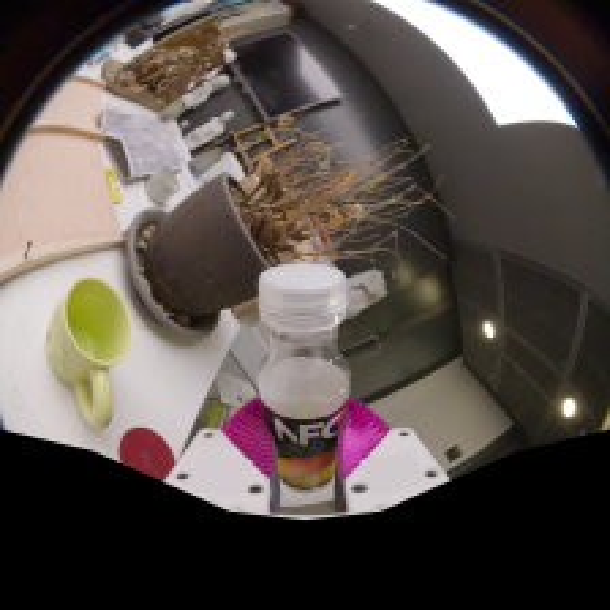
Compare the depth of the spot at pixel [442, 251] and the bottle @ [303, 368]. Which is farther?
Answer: The farther one is the spot at pixel [442, 251].
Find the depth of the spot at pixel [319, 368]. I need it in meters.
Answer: 0.096 meters or so.
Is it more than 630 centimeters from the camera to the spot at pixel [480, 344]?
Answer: No
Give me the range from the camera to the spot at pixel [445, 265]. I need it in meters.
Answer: The depth is 2.669 meters.
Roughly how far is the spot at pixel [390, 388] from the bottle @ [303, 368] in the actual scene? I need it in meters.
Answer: The distance is about 3.865 meters.
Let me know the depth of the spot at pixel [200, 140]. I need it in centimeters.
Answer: Looks like 171.0 centimeters.
